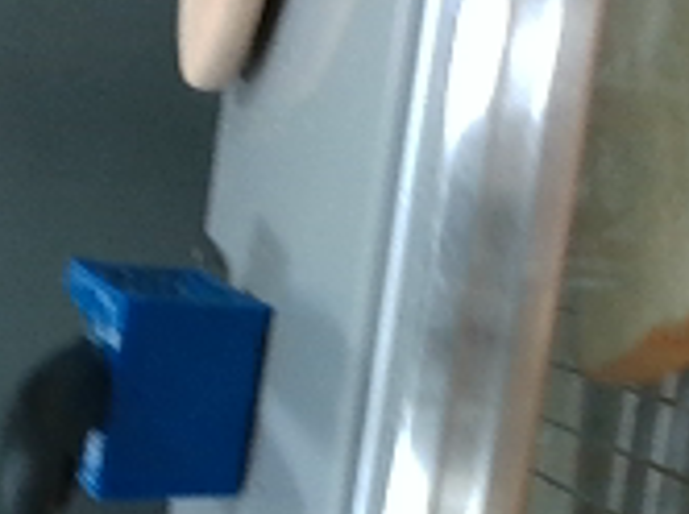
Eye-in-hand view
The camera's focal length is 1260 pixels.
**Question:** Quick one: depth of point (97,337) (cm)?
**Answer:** 30.0

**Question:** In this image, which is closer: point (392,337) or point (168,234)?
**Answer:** point (392,337)

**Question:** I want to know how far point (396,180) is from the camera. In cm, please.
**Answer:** 24.2

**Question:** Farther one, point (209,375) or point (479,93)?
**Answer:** point (209,375)

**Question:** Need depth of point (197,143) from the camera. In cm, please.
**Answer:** 57.3

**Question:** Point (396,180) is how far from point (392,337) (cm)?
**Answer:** 3.0

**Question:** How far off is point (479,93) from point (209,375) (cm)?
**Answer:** 14.0

